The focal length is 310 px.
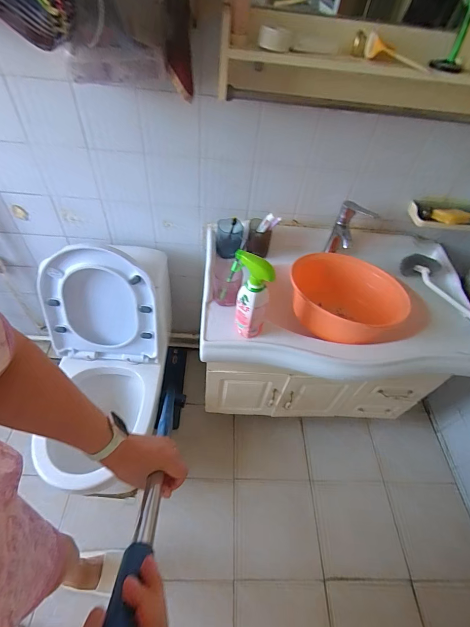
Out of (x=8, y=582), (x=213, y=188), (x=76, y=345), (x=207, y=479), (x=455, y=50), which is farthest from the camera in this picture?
(x=207, y=479)

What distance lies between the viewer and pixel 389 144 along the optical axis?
850 millimetres

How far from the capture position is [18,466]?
0.437m

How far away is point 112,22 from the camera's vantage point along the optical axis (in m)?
0.560

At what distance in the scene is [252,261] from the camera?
2.181 ft

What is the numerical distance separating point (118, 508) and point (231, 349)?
80.5cm

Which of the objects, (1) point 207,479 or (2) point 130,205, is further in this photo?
(1) point 207,479

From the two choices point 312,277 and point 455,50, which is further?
point 312,277

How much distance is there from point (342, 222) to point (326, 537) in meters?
1.093

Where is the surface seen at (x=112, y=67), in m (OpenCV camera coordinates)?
(-0.244, -0.489, 0.622)

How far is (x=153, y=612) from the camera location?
22.8 cm

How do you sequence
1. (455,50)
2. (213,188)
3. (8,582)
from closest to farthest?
(8,582), (455,50), (213,188)

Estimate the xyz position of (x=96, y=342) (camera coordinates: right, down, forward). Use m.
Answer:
(-0.451, 0.093, 1.019)

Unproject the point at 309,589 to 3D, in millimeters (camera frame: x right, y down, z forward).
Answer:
(242, 895, 1013)

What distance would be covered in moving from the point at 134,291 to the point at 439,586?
4.595 feet

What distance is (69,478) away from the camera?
83.9 centimetres

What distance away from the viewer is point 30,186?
921mm

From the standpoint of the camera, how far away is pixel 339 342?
2.731ft

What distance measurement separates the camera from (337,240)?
1.003 m

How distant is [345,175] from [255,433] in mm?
1020

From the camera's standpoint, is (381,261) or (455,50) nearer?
(455,50)

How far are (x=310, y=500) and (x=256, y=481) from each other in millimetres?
213

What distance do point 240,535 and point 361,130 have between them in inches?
52.13
